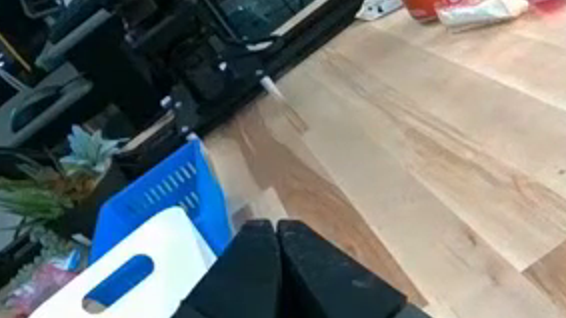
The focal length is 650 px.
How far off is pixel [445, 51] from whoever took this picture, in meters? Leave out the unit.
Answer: 0.559
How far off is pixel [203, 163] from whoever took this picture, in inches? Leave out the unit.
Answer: 21.3
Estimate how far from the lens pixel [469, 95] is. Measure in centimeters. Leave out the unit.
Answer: 48.4
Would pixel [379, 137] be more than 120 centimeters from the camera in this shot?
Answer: No
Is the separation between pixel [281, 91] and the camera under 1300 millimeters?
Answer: Yes
